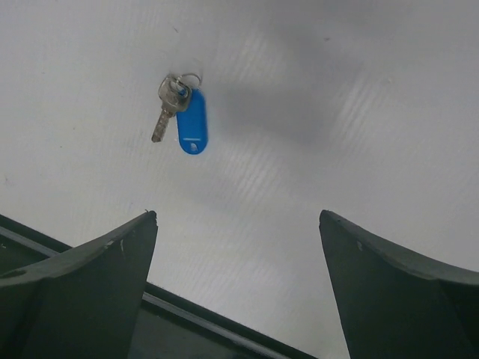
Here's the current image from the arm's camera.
[INFO] the small blue-tagged metal key seen at (185,119) forward distance from tips along the gripper's axis (m): 0.087
[INFO] gripper lateral delta to the small blue-tagged metal key seen at (185,119) (m): 0.038 to the left
